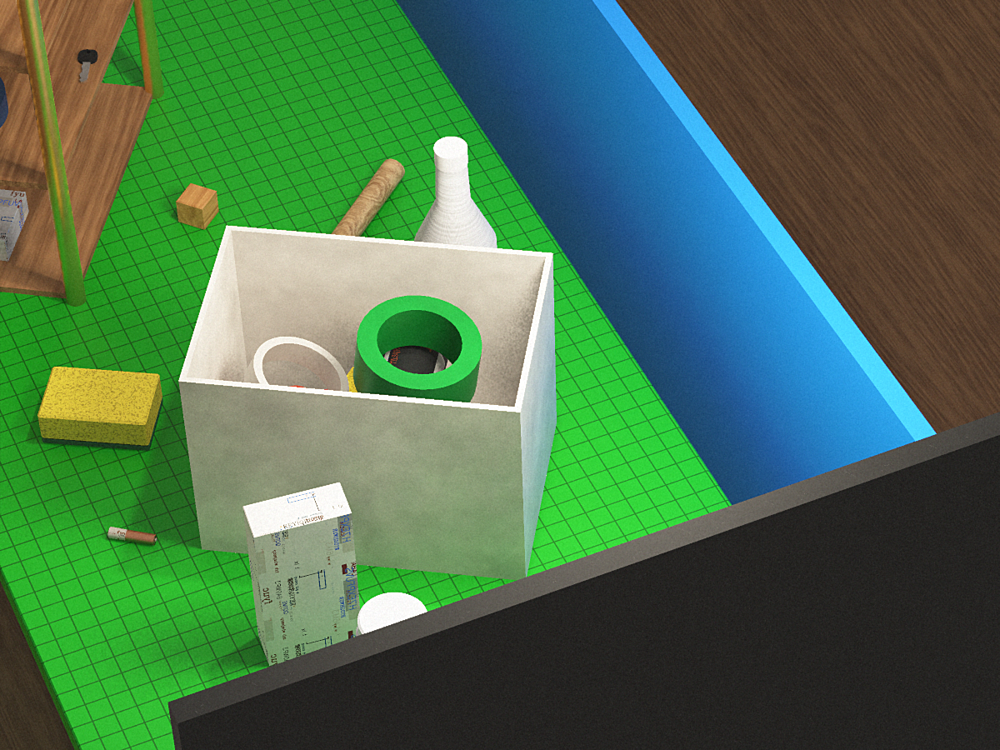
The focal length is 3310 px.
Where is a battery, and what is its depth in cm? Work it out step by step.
Position in the image: (132, 536)
Endpoints: (108, 532), (156, 540)
Span in the image = sqrt((156 - 108)**2 + (540 - 532)**2) = 49 px
Physical span ~ 4.5 cm
Distance from the camera = focal length * physical span / span in the image = 3310 * 4.5 / 49 = 304.0 cm
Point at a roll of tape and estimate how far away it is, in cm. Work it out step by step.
Position in the image: (421, 330)
Endpoints: (356, 341), (481, 352)
Span in the image = sqrt((481 - 356)**2 + (352 - 341)**2) = 125 px
Physical span ~ 11.0 cm
Distance from the camera = focal length * physical span / span in the image = 3310 * 11.0 / 125 = 291.3 cm
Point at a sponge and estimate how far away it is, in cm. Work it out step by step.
Position in the image: (100, 408)
Endpoints: (41, 404), (159, 412)
Span in the image = sqrt((159 - 41)**2 + (412 - 404)**2) = 118 px
Physical span ~ 11.1 cm
Distance from the camera = focal length * physical span / span in the image = 3310 * 11.1 / 118 = 311.4 cm
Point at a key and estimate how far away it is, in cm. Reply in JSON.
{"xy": [86, 62], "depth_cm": 328.4}
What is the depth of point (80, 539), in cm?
304.6
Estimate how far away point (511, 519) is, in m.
2.939
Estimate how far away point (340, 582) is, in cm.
288.6
